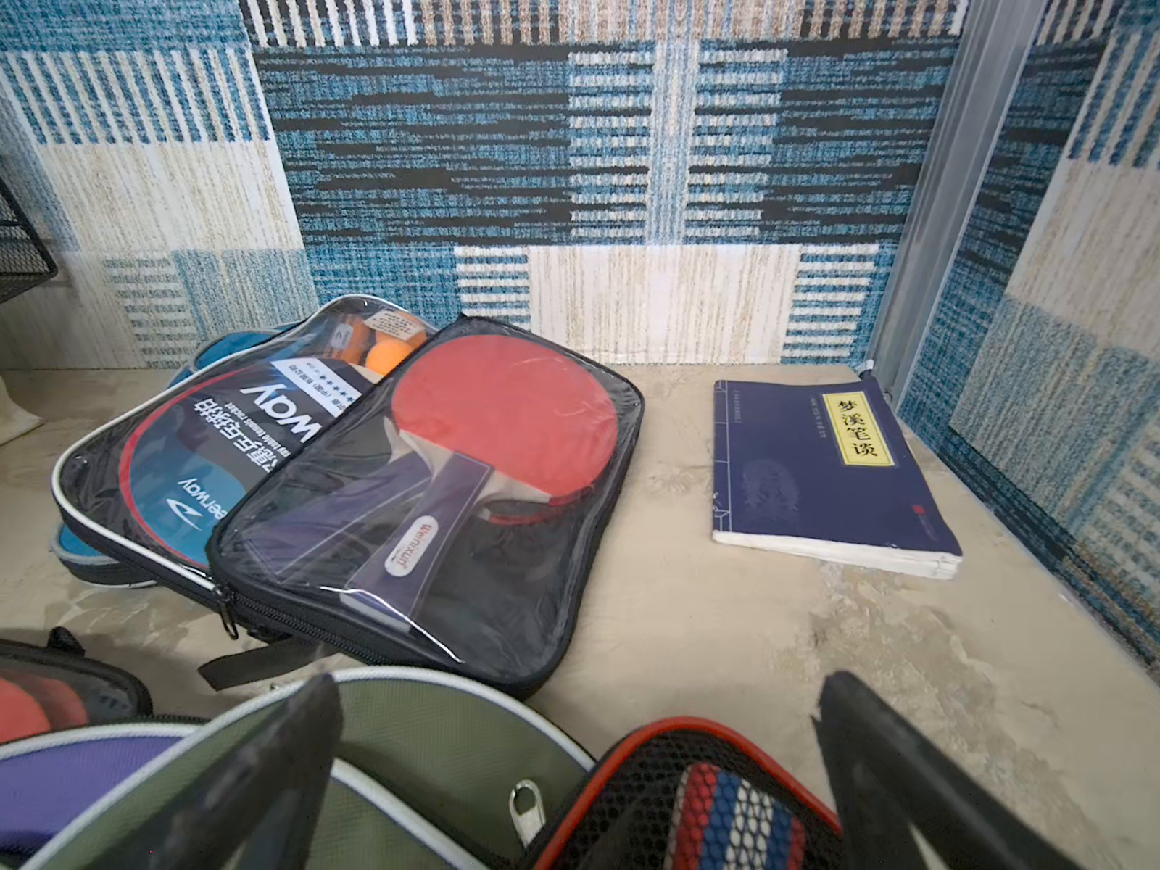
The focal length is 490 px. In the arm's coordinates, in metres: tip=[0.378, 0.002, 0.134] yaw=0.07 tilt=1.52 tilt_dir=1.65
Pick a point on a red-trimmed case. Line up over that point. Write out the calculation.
Red-trimmed case: at (655, 762)
Going straight down, the gripper lands at: (586, 851)
Error right in the picture ≈ 0.019 m
Error up in the picture ≈ 0.019 m
Picture right, in the arm's axes = (cos(yaw), sin(yaw)) = (cos(0.07), sin(0.07)) = (0.998, 0.070)
Picture up, in the arm's axes = (-sin(yaw), cos(yaw)) = (-0.070, 0.998)
Move = error right · picture right + error up · picture up = 0.019 · (0.998, 0.070) + 0.019 · (-0.070, 0.998) = (0.018, 0.020) m
Target = tip + move = (0.378, 0.002) + (0.018, 0.020) = (0.396, 0.022) m
Length of the move = √(0.018² + 0.020²) = 0.027 m
Already lined up (within 0.02 m)? 0.027 ≥ 0.02, so no
